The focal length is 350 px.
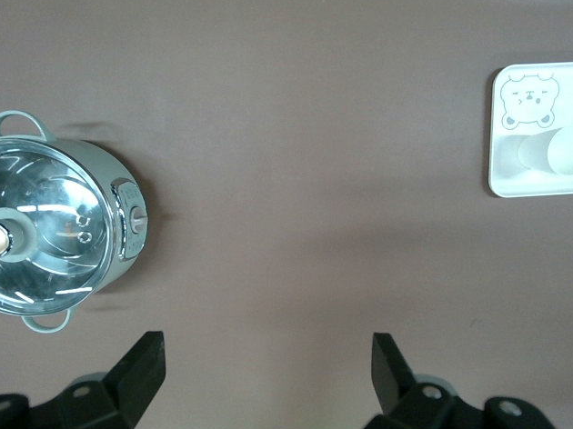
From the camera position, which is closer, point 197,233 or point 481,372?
point 197,233

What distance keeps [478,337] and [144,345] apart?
70.2 centimetres

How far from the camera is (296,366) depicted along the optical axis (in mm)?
660

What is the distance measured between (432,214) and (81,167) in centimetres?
55.5

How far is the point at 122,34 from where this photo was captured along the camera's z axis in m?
0.56

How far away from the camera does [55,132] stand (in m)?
0.58

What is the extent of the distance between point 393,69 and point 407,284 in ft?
1.23

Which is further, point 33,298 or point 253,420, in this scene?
point 253,420

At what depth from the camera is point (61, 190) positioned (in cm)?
51.7

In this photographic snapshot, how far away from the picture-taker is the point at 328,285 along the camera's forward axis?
637 mm

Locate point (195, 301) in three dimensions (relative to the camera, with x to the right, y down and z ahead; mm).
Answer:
(-164, 157, 633)

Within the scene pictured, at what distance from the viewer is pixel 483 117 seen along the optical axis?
0.60 m

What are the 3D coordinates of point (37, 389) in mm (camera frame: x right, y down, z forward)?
(-461, 325, 650)

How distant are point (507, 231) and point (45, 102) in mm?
823

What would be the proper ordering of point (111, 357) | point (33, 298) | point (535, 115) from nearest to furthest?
1. point (33, 298)
2. point (535, 115)
3. point (111, 357)

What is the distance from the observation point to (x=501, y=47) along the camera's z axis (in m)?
0.58

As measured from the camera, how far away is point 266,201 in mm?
609

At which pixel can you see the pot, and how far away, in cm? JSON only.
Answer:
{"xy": [60, 228], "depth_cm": 51.8}
